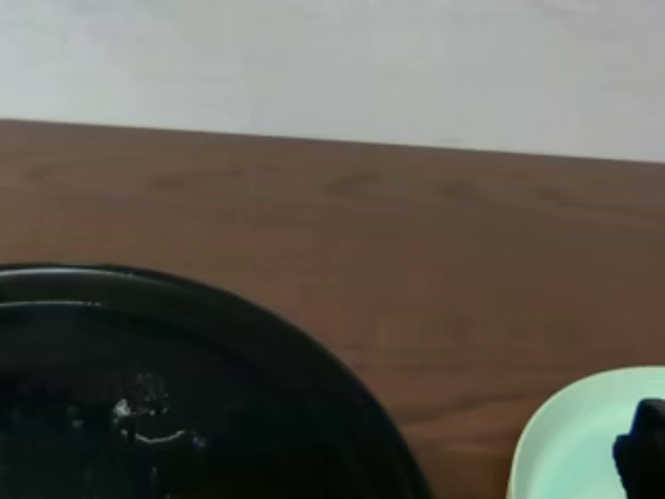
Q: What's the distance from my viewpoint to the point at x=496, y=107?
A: 0.608 meters
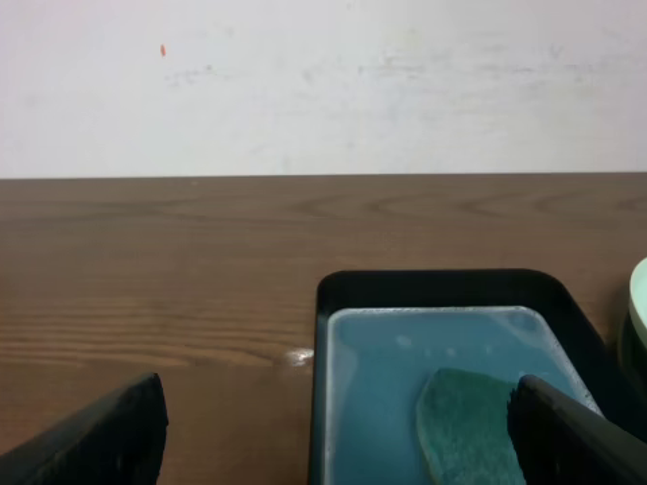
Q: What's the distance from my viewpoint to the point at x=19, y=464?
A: 0.059 meters
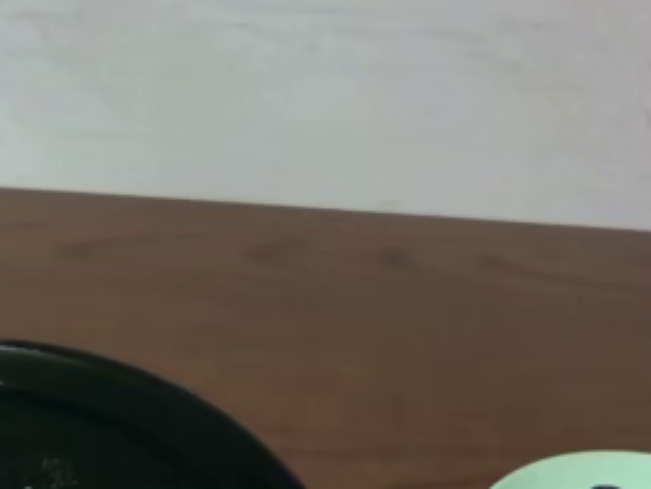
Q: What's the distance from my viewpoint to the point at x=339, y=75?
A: 0.584 meters
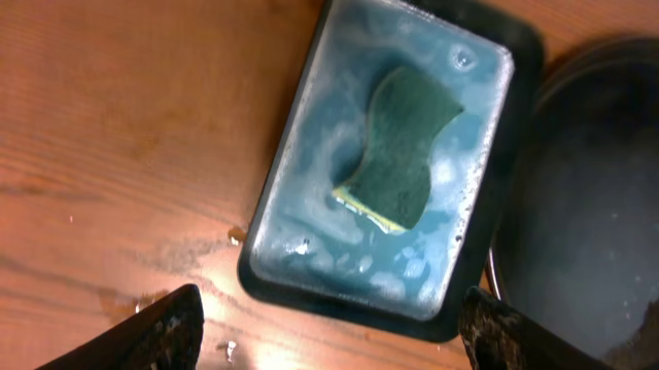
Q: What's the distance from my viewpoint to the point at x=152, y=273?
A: 0.254 meters
